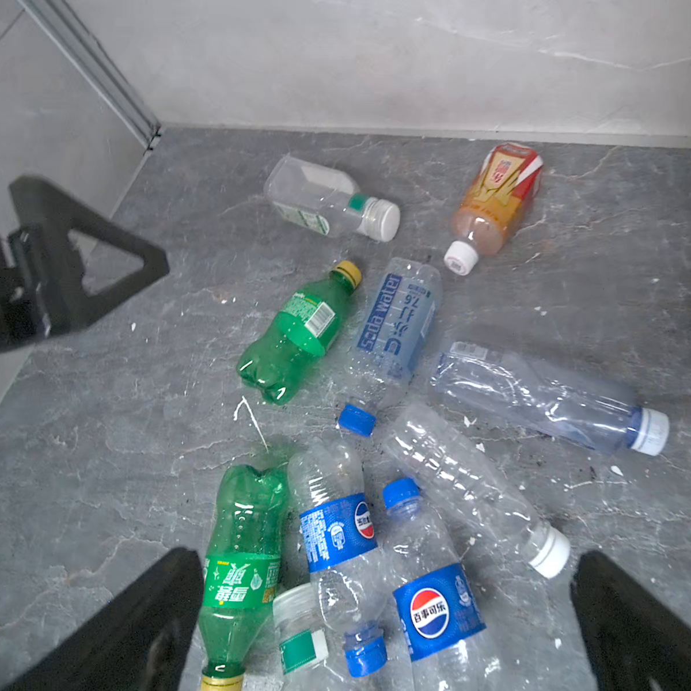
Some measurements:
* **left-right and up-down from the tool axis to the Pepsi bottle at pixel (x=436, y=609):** 3.6 centimeters to the right / 18.1 centimeters down
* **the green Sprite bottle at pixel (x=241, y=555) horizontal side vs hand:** left
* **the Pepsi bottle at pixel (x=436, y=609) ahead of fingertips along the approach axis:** 9.8 centimeters
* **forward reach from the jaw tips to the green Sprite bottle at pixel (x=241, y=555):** 14.3 centimeters
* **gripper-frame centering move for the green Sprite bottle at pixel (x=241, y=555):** 11.2 centimeters to the left / 18.8 centimeters down
